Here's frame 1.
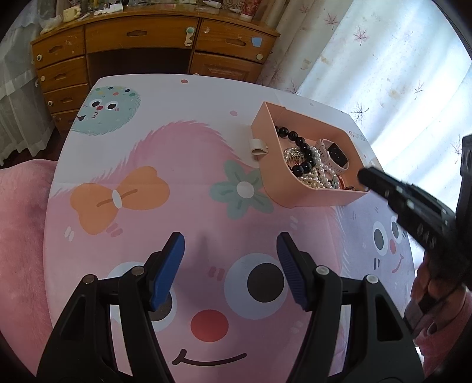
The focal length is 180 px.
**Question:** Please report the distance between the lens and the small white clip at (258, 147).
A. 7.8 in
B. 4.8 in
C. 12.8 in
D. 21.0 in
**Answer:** A. 7.8 in

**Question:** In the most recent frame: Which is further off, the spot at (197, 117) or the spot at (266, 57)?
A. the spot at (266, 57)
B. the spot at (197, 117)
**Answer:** A. the spot at (266, 57)

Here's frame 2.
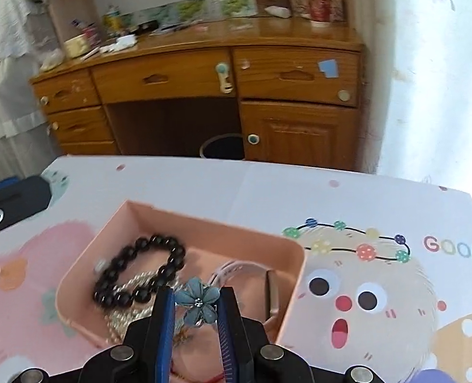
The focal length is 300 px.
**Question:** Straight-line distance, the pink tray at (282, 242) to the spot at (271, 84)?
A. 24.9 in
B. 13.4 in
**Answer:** A. 24.9 in

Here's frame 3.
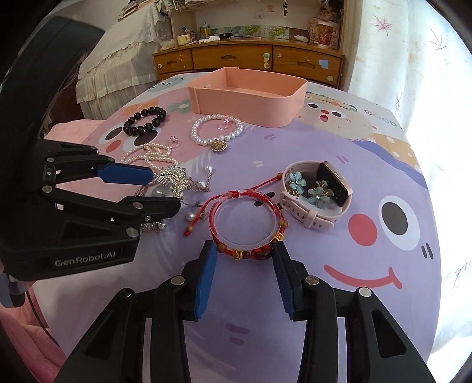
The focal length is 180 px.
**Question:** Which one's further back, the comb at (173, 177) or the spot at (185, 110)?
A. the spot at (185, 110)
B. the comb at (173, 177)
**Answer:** A. the spot at (185, 110)

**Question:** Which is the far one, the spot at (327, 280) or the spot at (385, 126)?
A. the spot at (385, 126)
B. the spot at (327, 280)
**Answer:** A. the spot at (385, 126)

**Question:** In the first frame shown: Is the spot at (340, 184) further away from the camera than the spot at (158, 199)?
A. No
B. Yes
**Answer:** B. Yes

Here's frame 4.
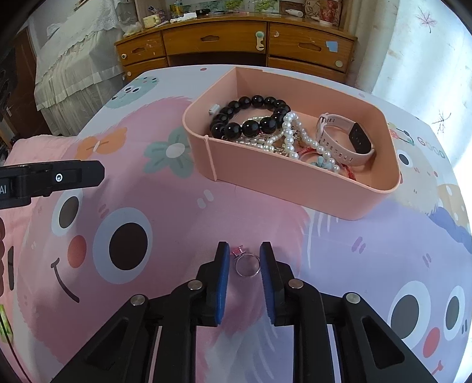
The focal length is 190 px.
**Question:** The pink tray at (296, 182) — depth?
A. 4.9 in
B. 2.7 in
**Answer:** A. 4.9 in

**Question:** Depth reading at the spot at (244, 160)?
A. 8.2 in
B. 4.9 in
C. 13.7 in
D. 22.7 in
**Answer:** B. 4.9 in

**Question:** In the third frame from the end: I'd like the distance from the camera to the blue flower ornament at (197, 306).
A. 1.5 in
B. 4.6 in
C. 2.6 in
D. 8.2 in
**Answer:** B. 4.6 in

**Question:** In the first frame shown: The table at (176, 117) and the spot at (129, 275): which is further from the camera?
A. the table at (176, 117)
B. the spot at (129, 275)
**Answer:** A. the table at (176, 117)

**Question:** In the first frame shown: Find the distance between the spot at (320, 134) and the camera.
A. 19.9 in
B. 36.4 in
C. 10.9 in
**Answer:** C. 10.9 in

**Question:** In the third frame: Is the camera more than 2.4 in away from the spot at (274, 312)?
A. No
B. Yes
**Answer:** B. Yes

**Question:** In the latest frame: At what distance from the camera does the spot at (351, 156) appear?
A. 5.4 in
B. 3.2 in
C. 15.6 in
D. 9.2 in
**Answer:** A. 5.4 in

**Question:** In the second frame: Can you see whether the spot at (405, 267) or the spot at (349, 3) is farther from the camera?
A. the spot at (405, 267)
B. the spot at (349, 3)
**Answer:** B. the spot at (349, 3)

